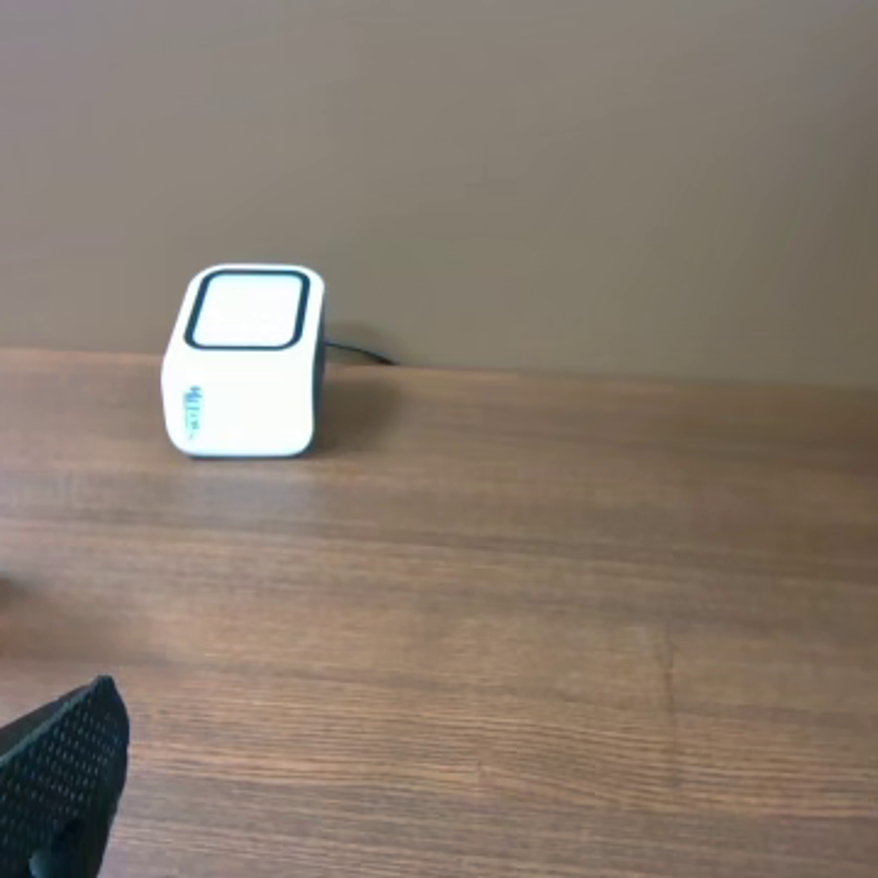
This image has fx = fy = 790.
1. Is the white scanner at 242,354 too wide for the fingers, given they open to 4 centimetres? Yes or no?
Yes.
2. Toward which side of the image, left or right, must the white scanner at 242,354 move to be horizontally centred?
right
